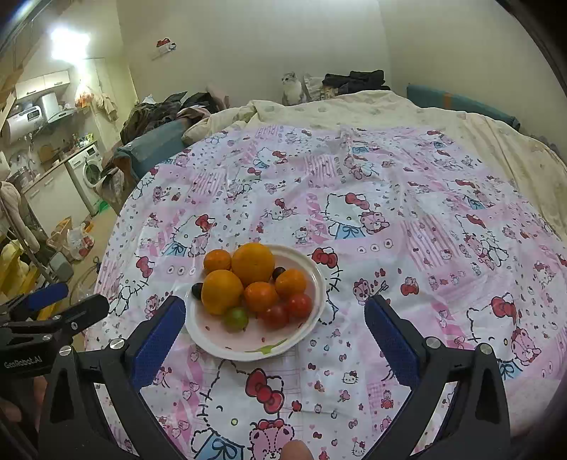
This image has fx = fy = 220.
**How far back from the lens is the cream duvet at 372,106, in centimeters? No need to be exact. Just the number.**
97

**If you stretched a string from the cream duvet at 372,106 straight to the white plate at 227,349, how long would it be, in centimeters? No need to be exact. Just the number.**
127

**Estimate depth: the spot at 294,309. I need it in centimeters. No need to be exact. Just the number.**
25

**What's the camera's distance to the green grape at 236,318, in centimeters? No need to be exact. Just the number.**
26

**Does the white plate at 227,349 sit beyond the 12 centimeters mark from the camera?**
Yes

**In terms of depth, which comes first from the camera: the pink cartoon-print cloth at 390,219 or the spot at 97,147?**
pink cartoon-print cloth at 390,219

